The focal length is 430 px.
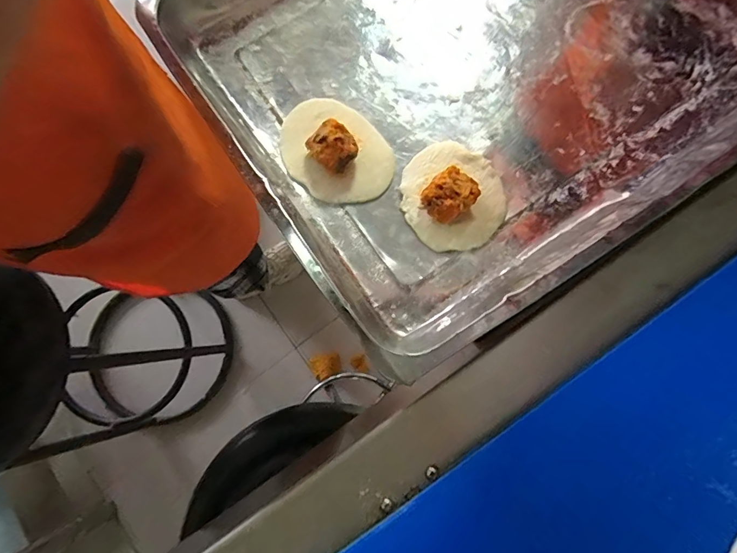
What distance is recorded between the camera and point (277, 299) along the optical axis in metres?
1.088

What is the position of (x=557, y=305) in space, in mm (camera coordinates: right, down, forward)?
(146, 22, 329)

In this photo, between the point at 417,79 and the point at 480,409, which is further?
the point at 417,79

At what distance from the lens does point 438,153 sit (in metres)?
0.378

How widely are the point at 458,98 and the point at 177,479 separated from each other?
3.479ft

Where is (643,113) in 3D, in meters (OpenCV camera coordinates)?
(0.245, -0.145, 0.379)

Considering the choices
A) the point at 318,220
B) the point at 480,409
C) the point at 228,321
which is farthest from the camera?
the point at 228,321

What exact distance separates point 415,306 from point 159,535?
1.063 meters

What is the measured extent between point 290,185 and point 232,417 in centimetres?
86.7

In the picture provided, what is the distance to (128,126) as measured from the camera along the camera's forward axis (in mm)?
368

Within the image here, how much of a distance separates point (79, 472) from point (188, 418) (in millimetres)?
294

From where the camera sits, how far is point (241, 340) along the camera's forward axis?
1079 mm

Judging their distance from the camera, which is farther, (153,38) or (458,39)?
(458,39)

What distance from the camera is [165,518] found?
103.8 centimetres

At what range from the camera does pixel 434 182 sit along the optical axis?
34.8 centimetres

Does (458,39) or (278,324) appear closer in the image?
(458,39)

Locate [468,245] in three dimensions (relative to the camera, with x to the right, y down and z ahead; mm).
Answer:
(82, -26, 353)

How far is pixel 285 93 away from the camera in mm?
395

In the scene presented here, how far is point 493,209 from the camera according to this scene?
36.0 centimetres

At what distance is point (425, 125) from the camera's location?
0.389 metres

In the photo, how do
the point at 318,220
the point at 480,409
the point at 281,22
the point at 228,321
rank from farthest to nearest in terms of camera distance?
the point at 228,321
the point at 281,22
the point at 318,220
the point at 480,409

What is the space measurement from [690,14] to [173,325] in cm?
116.5

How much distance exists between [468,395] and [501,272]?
10.2 centimetres
